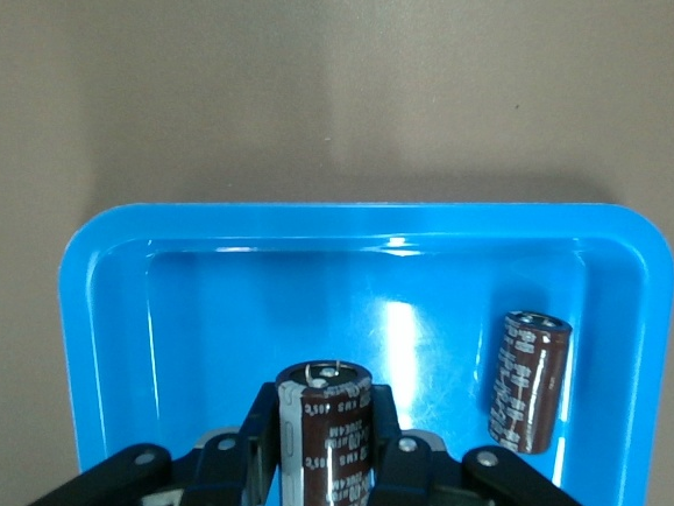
Q1. In this picture, how far from the camera is the tray floor seen at [211, 322] in millimeters?
A1. 222

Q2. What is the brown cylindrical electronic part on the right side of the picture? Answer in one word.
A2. Capacitor

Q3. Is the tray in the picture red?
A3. No, it's blue.

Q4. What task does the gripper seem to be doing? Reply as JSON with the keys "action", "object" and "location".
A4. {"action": "gripping", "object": "brown cylindrical capacitor", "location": "blue tray"}

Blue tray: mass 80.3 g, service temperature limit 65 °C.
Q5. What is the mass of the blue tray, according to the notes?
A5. 80.3 g

